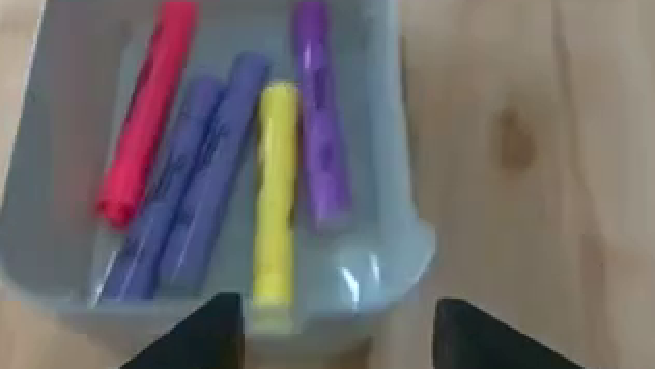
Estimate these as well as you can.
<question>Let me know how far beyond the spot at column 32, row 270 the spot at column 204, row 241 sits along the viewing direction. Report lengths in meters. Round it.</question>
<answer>0.05</answer>
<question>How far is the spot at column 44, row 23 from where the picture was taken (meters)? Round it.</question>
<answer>0.25</answer>
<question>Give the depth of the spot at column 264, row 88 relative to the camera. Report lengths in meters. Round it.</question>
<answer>0.32</answer>
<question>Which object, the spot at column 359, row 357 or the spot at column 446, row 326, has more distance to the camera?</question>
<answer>spot at column 359, row 357</answer>
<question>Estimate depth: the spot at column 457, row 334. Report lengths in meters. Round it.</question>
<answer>0.09</answer>
